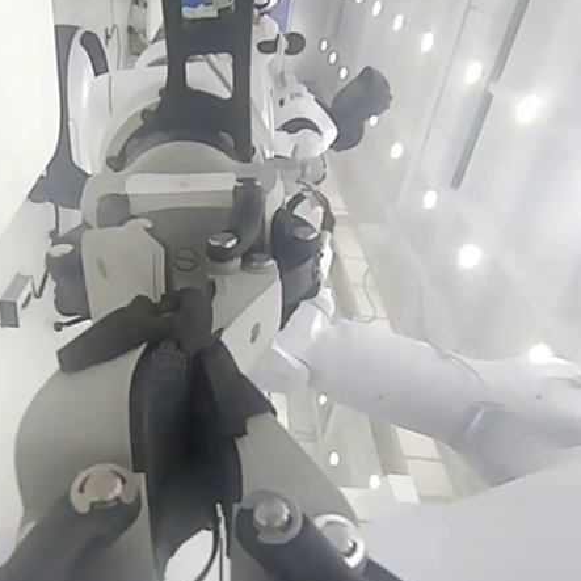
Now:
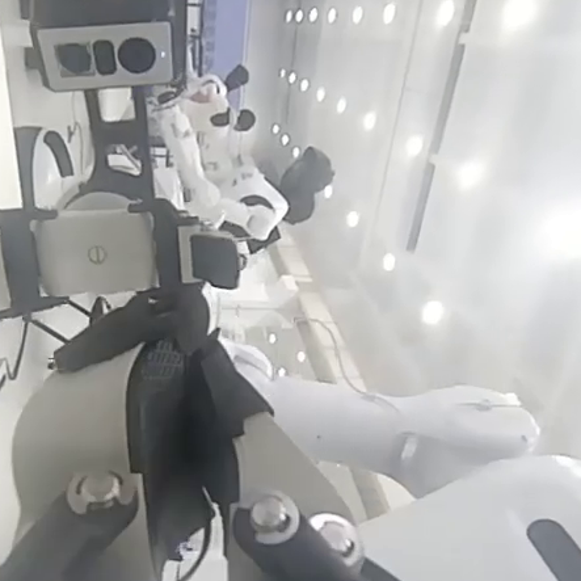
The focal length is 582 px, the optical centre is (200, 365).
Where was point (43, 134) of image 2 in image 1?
[80, 34]
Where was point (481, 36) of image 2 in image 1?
out of view
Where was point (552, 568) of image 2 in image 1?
out of view
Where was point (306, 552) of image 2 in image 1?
on the gripper
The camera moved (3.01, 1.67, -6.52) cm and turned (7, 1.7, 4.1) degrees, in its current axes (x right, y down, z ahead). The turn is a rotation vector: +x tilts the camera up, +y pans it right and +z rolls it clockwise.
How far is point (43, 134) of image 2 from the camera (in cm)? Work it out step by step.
In image 1: (80, 34)
Lens distortion: small
Without the rotation = (80, 34) rotated by (-7, -1.7, -4.1) degrees = (50, 130)
Parallax in x = 50 - 43 = 7 px, too small to triangulate
Depth ≈ 239.6 cm
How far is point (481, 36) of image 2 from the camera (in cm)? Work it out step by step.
In image 1: out of view, so can't triangulate
Depth ≈ 525.9 cm
